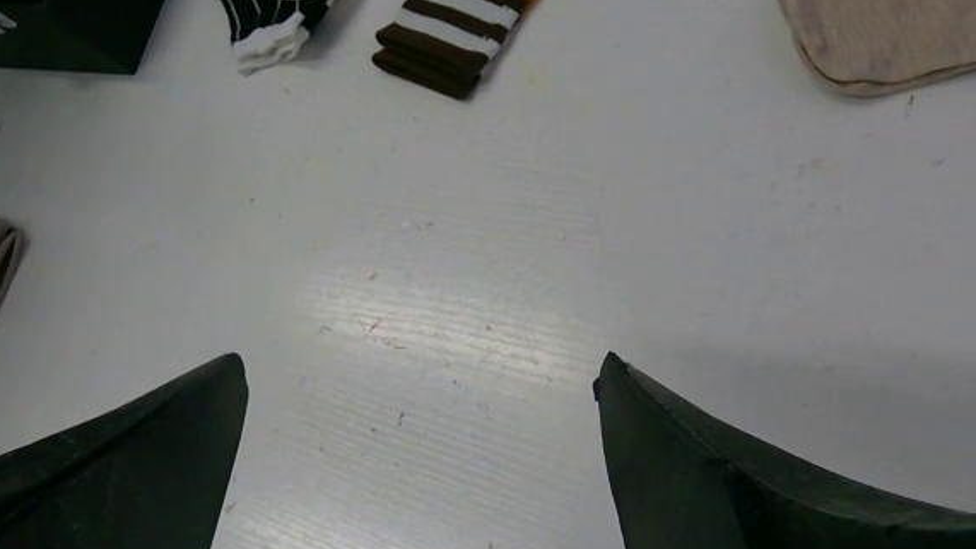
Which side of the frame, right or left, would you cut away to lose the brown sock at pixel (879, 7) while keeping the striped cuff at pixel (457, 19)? Right.
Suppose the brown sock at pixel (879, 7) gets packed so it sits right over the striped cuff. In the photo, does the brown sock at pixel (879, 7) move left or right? Left.
